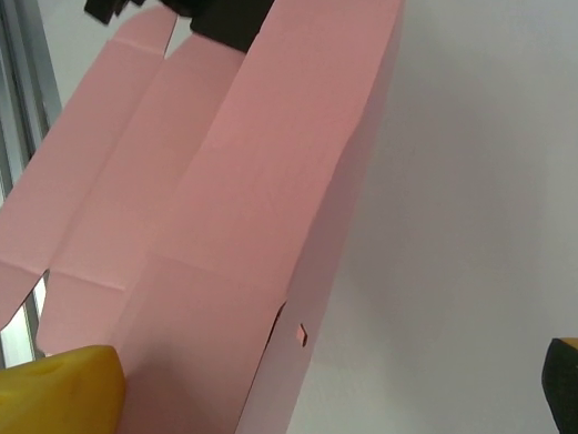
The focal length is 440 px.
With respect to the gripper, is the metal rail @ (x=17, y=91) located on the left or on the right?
That's left.
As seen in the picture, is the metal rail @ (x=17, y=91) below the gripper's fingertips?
No.
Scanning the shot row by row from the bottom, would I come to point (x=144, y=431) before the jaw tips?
Yes.
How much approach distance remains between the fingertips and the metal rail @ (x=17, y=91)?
0.309 m in the pointing direction.
